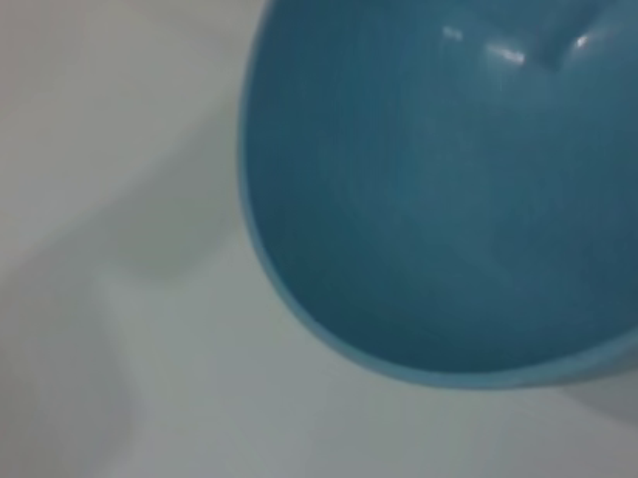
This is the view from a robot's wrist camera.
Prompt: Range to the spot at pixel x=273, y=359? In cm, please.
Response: Roughly 31.7 cm.

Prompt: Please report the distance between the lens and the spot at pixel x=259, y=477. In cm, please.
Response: Roughly 30.1 cm.

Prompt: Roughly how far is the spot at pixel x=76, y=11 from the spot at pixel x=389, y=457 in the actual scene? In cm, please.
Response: Roughly 30.4 cm.

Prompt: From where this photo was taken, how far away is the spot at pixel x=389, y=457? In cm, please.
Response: Roughly 28.0 cm.

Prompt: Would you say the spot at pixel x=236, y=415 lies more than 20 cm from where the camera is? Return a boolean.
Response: True

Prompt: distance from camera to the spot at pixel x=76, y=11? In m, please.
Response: Roughly 0.479 m.

